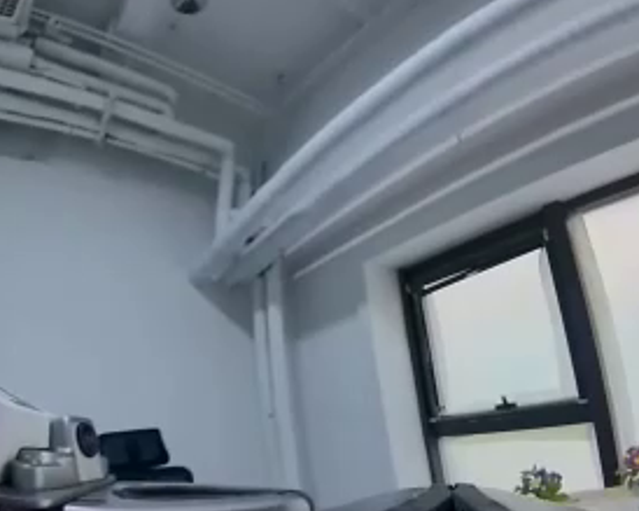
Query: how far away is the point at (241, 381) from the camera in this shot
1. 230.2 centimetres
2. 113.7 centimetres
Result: 1.
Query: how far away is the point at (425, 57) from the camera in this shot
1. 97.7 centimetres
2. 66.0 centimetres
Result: 1.
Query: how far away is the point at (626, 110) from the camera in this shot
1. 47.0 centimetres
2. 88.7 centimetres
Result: 2.
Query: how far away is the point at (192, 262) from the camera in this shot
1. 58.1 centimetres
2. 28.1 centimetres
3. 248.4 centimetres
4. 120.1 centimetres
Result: 3.
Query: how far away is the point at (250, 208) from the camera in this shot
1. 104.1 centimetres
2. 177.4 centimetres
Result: 2.
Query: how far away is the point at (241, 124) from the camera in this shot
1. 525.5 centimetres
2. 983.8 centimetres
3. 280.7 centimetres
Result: 3.
